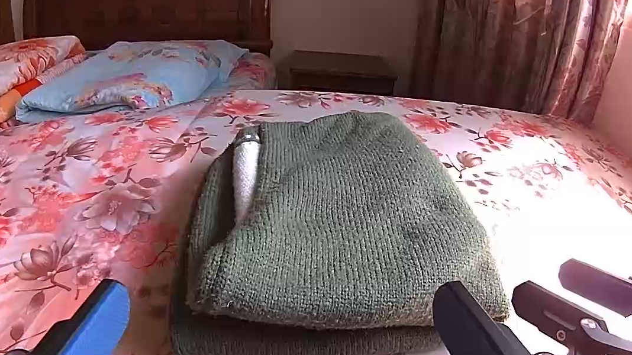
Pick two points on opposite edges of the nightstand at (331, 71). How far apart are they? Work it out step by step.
Physical span ≈ 47.8 cm
Opposite edges: (288, 69), (396, 75)
Span in the image = sqrt((396 - 288)^2 + (75 - 69)^2) = 108 px
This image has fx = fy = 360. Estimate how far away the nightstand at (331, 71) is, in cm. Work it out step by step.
Distance = focal length * physical span / span in the image = 360 * 47.8 / 108 = 159.3 cm
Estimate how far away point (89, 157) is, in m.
0.42
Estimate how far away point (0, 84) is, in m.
0.87
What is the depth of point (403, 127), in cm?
34.1
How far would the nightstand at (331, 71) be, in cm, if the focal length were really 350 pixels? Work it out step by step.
Distance = focal length * physical span / span in the image = 350 * 47.8 / 108 = 154.9 cm
